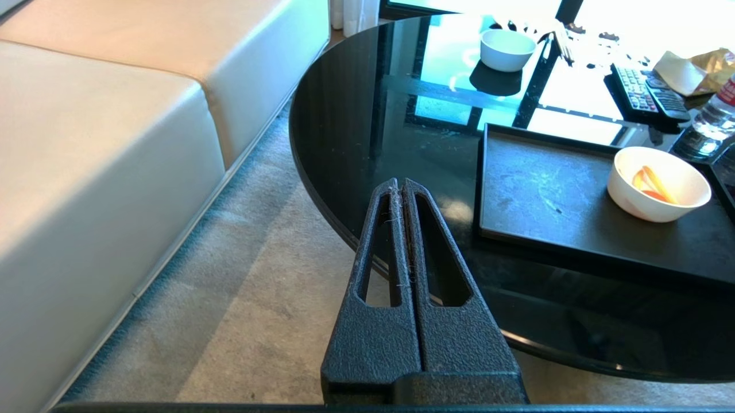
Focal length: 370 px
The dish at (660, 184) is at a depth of 55.6cm.
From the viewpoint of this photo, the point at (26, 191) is 53.6cm away.
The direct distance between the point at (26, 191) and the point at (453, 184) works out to 61.5cm.
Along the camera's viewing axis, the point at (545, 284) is 45.0cm out.
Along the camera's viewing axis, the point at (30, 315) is 52.1cm out.
